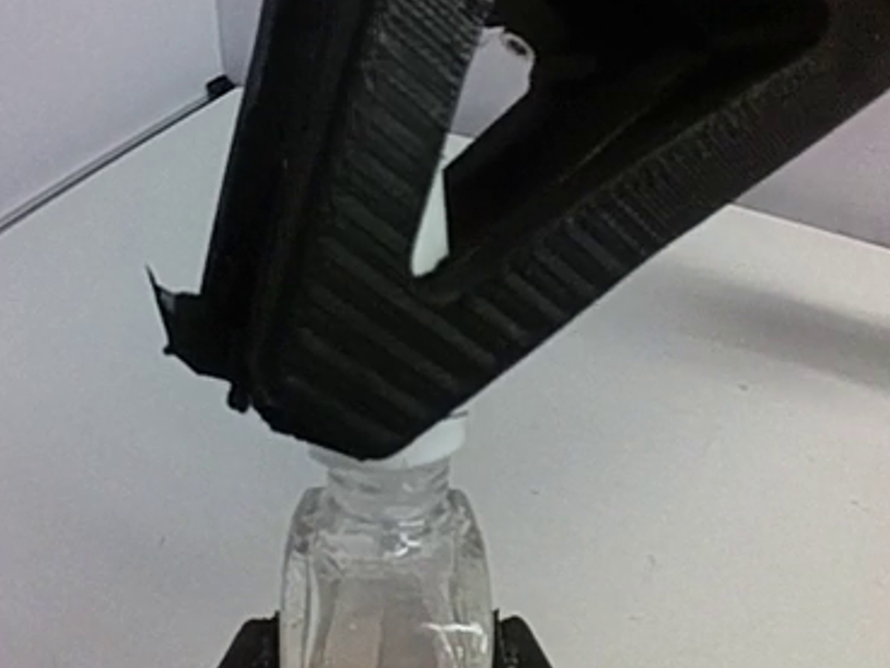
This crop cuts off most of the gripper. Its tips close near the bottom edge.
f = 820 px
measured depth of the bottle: 3 inches
